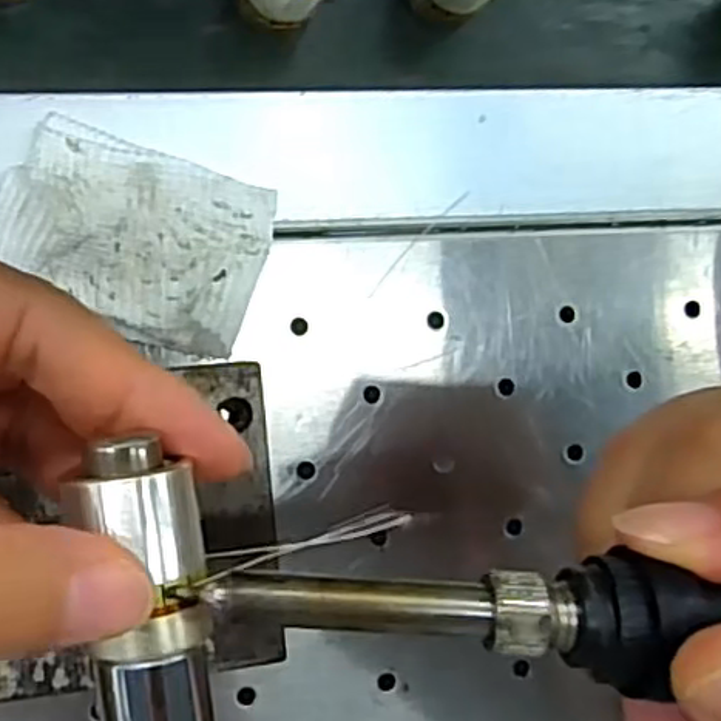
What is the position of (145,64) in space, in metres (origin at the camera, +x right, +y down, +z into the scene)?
(-0.061, -0.084, 0.246)

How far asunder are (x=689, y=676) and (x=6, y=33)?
8.62 inches

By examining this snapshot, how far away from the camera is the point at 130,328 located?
23.2 cm

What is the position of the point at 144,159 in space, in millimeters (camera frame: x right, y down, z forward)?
(-58, -53, 232)

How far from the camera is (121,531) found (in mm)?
148

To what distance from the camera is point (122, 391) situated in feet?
0.510

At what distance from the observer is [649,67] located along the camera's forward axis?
12.05 inches

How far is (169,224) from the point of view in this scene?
0.774ft

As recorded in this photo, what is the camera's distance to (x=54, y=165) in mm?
221

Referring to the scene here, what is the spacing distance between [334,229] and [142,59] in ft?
0.235

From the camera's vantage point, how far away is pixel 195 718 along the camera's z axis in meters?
0.154

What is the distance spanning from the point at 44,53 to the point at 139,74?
28 millimetres

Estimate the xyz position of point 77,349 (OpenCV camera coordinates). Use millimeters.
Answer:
(-50, -2, 153)

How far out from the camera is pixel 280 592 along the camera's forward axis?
14.5 centimetres

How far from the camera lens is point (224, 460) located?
6.39 inches
